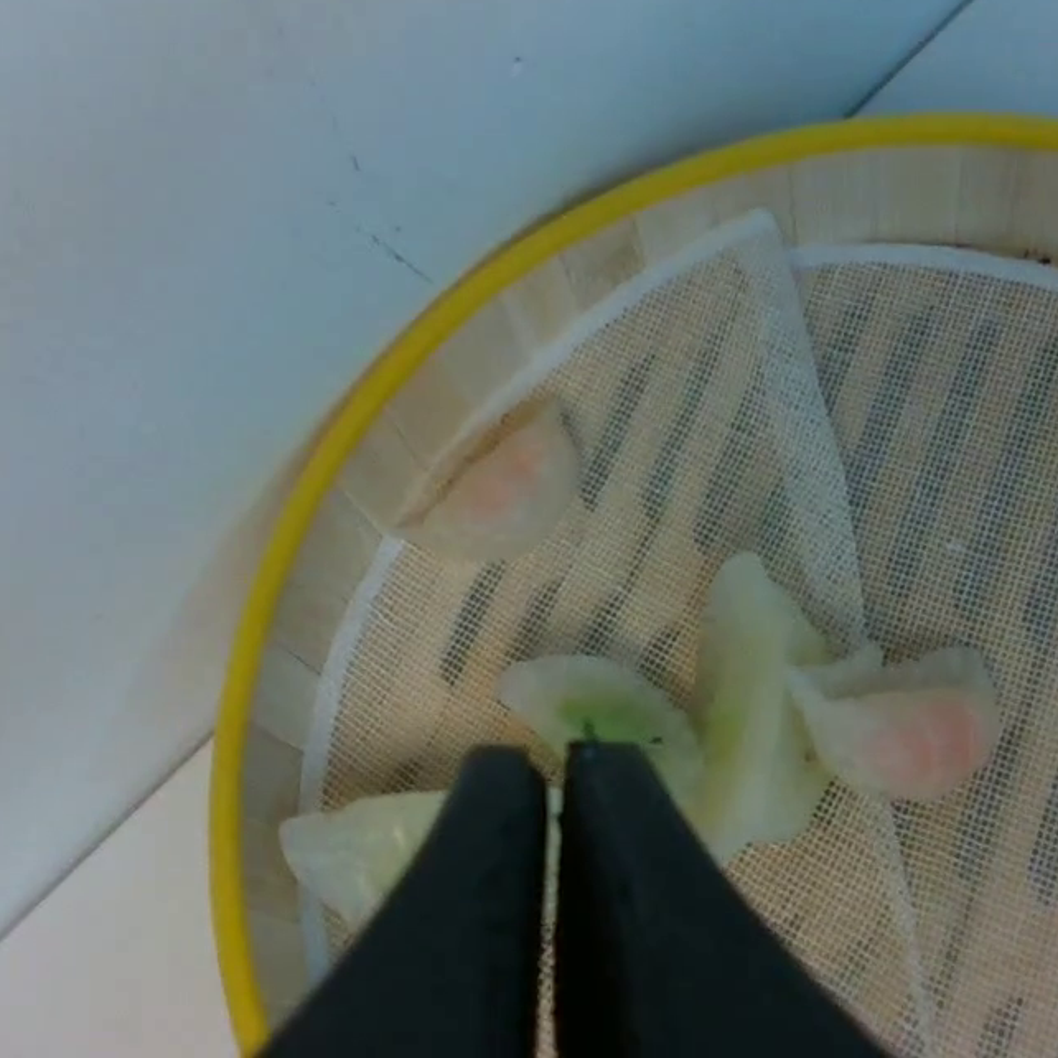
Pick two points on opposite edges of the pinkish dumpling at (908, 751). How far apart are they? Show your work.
True span ≈ 2.6 cm
Edges: (885, 668), (922, 798)
Apparent span = √((922 − 885)² + (798 − 668)²) = 135 px
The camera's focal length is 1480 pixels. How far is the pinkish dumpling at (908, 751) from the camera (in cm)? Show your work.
Depth = focal length × true span / apparent span = 1480 × 2.6 / 135 = 28.5 cm
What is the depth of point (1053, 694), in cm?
29.8
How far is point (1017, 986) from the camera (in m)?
0.279
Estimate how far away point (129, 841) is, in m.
0.358
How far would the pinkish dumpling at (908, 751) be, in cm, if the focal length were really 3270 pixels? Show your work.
Depth = focal length × true span / apparent span = 3270 × 2.6 / 135 = 63.0 cm
